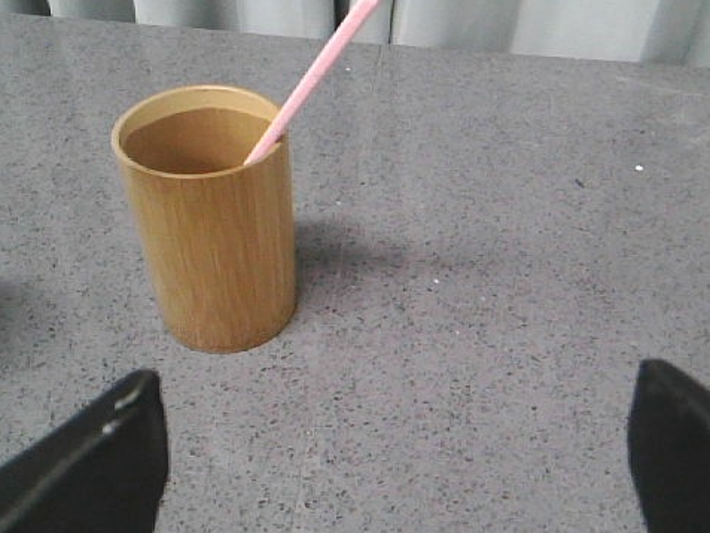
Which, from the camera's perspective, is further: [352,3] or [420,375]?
[352,3]

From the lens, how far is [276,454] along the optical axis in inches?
15.01

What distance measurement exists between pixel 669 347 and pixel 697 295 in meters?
0.052

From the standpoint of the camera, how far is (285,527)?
355 millimetres

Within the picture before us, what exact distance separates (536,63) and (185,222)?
1.421 feet

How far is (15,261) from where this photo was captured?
1.561 ft

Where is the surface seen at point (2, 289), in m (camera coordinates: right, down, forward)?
(-0.211, 0.013, 0.459)

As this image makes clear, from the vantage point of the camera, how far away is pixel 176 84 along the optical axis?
2.051 feet

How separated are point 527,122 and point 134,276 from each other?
1.086 feet

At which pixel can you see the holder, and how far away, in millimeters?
(212,238), 357 millimeters

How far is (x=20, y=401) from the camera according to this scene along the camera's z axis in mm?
404

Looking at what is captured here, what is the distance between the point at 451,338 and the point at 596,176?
20.2 centimetres

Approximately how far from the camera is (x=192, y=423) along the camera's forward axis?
0.393 meters

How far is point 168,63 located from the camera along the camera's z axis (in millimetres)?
649

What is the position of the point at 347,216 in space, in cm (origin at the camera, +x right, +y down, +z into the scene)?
(-0.5, -3.5, 51.0)

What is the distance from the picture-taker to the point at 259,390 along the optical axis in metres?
0.407

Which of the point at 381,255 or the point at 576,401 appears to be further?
the point at 381,255

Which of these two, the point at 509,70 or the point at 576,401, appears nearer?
the point at 576,401
